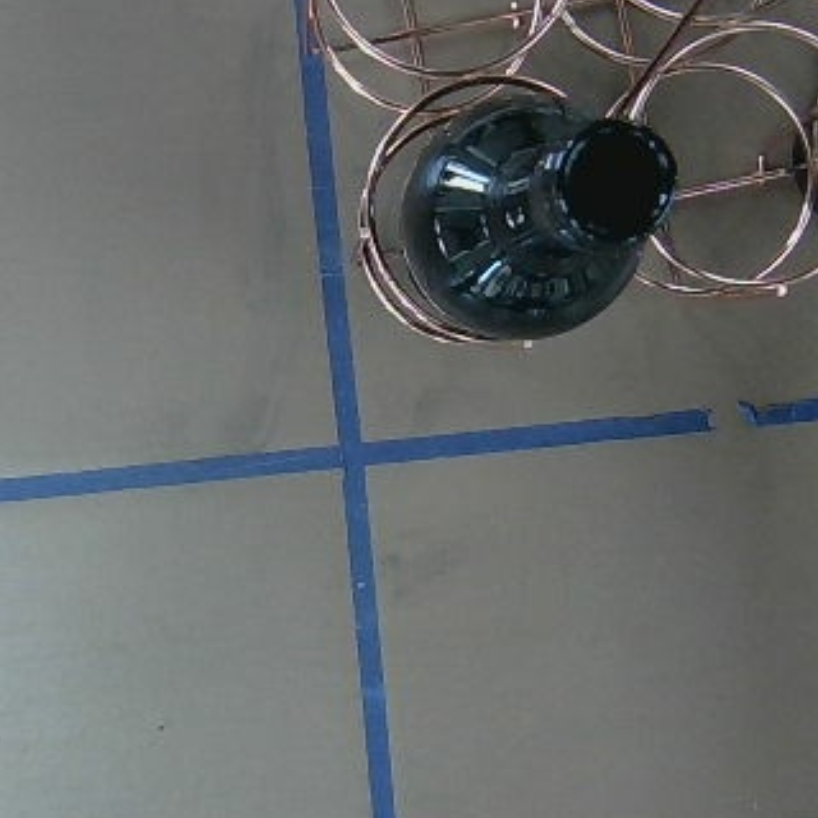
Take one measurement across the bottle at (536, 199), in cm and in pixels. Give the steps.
Physical span ≈ 6.9 cm
Edges: (496, 338), (564, 105)
Span in the image = √((564 − 496)² + (338 − 105)²) = 243 px
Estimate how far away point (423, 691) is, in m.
0.514
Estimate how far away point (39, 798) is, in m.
0.515
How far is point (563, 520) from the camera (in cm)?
51.0
